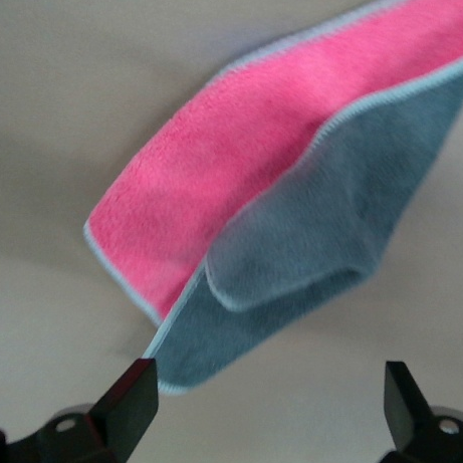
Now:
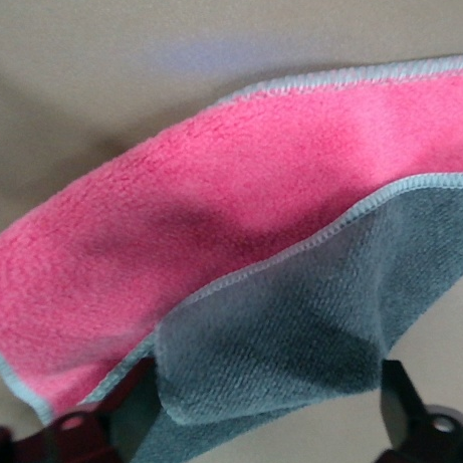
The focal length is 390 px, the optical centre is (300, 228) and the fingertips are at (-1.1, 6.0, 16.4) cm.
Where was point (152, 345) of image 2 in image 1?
[204, 261]
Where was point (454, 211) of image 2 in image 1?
[399, 119]
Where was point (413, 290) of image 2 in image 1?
[387, 191]
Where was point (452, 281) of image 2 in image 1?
[418, 177]
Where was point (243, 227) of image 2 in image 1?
[247, 167]
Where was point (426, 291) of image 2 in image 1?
[398, 190]
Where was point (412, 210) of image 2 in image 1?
[365, 127]
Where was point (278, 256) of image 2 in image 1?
[275, 183]
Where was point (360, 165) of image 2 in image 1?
[315, 103]
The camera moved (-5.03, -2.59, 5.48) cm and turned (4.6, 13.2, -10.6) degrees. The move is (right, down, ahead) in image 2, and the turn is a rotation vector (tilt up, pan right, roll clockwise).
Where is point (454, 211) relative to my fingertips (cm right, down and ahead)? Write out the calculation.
In image 1: (399, 119)
Lens distortion: small
With the camera's turn undone = (399, 119) rotated by (-4.6, -13.2, 10.6) degrees = (321, 166)
Disparity in x = 321 − 454 = -133 px
Pixels from centre = 321 − 300 = 21 px
Depth = (focal length × move right − pixels from centre × move ahead) / disparity = (390 × (-5.03) − 21 × 5.48) / (-133) = (-1961.7 − 115.08) / (-133) = -2076.78 / (-133) = 15.6 cm
Right of the camera = (x − centre x) × depth / focal length = (454 − 300) × 15.6 / 390 = 6.2 cm
Down from the camera = (y − centre y) × depth / focal length = (211 − 228) × 15.6 / 390 = -0.7 cm
From the fingertips = (right, down, depth) − fingertips = (6.2, -0.7, 15.6) − (-1.1, 6.0, 16.4) = (7.3, -6.7, -0.8) cm
If I closed now, would that point be between the fingertips? no
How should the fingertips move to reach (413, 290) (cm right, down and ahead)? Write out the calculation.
In image 1: (387, 191)
Lens distortion: small
With the camera's turn undone = (387, 191) rotated by (-4.6, -13.2, 10.6) degrees = (298, 231)
Disparity in x = 298 − 413 = -115 px
Pixels from centre = 298 − 300 = -2 px
Depth = (focal length × move right − pixels from centre × move ahead) / disparity = (390 × (-5.03) − (-2) × 5.48) / (-115) = (-1961.7 − (-10.96)) / (-115) = -1950.74 / (-115) = 17.0 cm
Right of the camera = (x − centre x) × depth / focal length = (413 − 300) × 17.0 / 390 = 4.9 cm
Down from the camera = (y − centre y) × depth / focal length = (290 − 228) × 17.0 / 390 = 2.7 cm
From the fingertips = (right, down, depth) − fingertips = (4.9, 2.7, 17.0) − (-1.1, 6.0, 16.4) = (6.0, -3.3, 0.6) cm
If I closed now, would that point be between the fingertips? no
